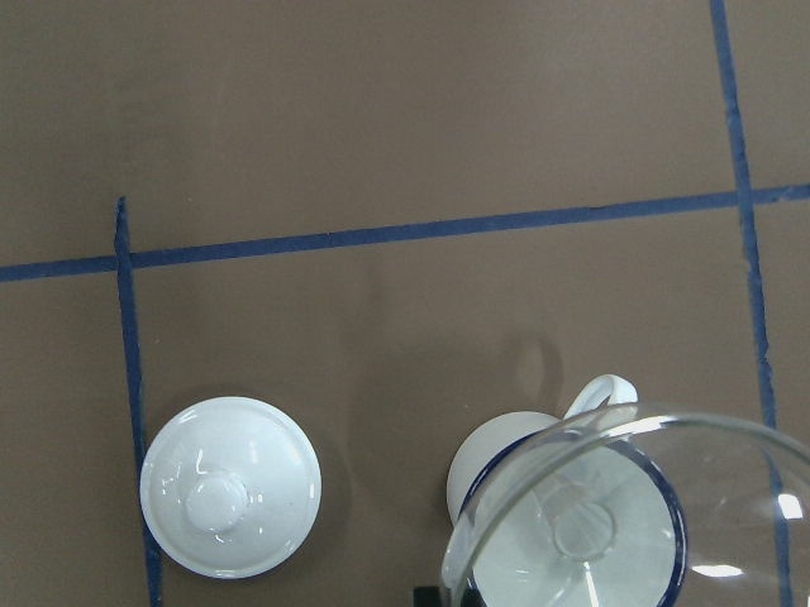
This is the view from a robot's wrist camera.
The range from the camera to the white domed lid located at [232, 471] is 33.2 cm.
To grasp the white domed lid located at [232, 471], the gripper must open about 10.3 cm.
